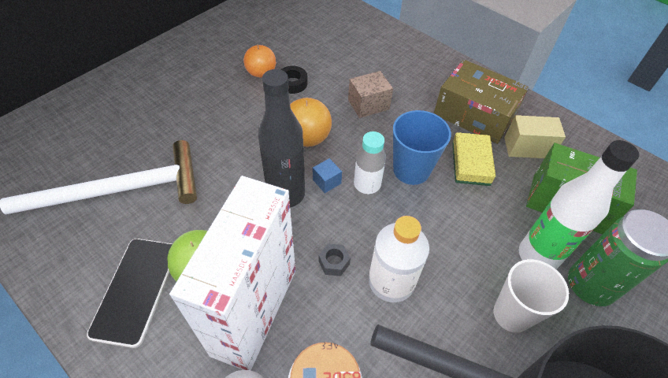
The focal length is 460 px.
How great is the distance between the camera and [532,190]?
28.58 inches

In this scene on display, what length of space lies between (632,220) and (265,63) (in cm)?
62.4

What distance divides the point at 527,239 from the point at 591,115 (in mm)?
1764

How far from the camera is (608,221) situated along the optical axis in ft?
2.21

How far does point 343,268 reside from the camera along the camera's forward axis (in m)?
0.64

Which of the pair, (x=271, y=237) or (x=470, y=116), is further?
(x=470, y=116)

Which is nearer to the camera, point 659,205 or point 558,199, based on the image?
point 558,199

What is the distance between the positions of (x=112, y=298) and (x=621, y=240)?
63.7 cm

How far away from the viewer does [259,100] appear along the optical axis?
2.784 feet

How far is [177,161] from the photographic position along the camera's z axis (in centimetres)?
72.8

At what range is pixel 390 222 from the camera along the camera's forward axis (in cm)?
70.1

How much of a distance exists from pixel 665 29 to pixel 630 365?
2048mm

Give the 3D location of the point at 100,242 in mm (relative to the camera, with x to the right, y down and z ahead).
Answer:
(-337, 78, 667)

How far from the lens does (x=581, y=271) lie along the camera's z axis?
61.2cm

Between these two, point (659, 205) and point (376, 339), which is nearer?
point (376, 339)

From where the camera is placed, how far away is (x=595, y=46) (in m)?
2.42

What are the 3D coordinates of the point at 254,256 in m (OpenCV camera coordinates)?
(-0.077, 0.065, 0.445)

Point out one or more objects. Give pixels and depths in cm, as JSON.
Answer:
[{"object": "bottle", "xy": [398, 260], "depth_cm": 54.3}, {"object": "box", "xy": [239, 273], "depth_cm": 43.3}]
